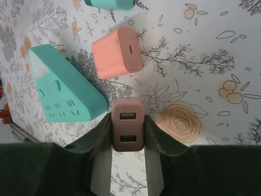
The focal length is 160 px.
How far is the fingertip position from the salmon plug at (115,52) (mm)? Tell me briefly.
Estimated at 61 mm.

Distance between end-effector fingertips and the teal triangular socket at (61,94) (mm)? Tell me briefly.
113 mm away.

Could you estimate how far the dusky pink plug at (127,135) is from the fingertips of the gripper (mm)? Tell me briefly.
25 mm away.

